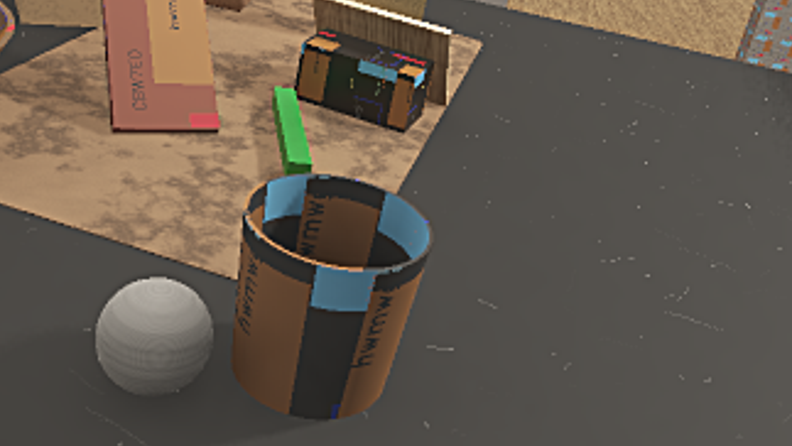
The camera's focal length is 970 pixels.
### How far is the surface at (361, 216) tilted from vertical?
Approximately 4 deg

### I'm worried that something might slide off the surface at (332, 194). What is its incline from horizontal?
Approximately 86 deg

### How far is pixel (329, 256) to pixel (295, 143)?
Approximately 156 mm

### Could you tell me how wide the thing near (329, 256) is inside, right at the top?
Approximately 70 mm

